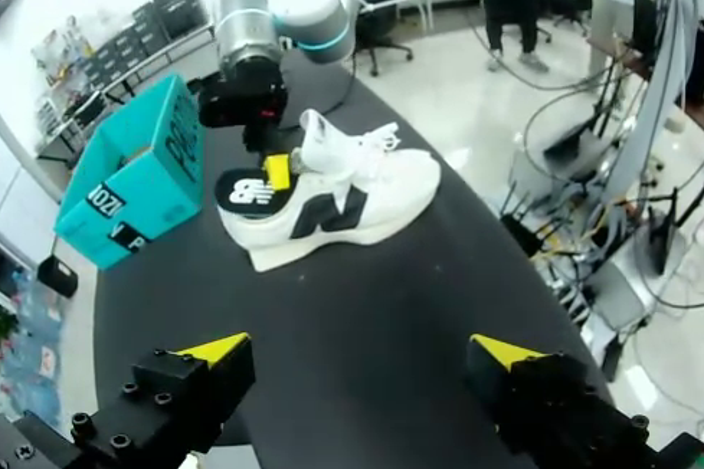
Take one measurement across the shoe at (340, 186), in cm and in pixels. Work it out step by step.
True size ≈ 26.0 cm
Edge pixels: (263, 271), (396, 126)
Size in the image = sqrt((396 - 263)^2 + (271 - 126)^2) = 197 px
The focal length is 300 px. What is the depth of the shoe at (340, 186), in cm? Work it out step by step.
Depth = focal length * true size / size in the image = 300 * 26.0 / 197 = 39.6 cm
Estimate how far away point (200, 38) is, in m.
2.339
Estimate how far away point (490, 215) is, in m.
0.389
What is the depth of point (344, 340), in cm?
32.7
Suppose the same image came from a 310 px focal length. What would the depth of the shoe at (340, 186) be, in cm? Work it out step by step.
Depth = focal length * true size / size in the image = 310 * 26.0 / 197 = 40.9 cm
